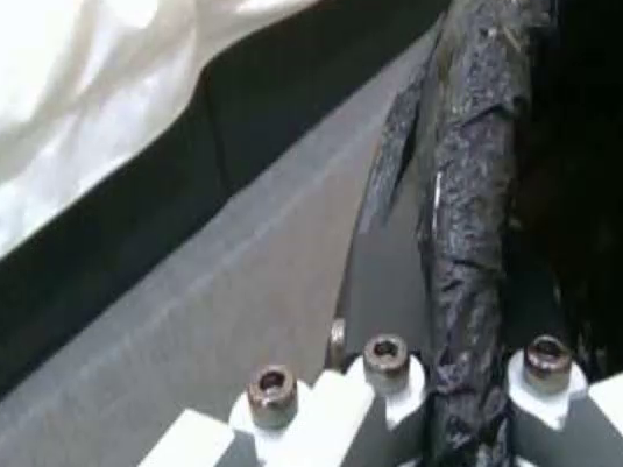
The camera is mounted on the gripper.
Pixel (73, 457) and pixel (264, 241): which of them is farther from the lens? Pixel (264, 241).
Order pixel (455, 373) and pixel (349, 158) by distance to the camera: which is closest? Pixel (455, 373).
Relative to the camera, is pixel (56, 114) nearer than pixel (113, 352)? Yes.
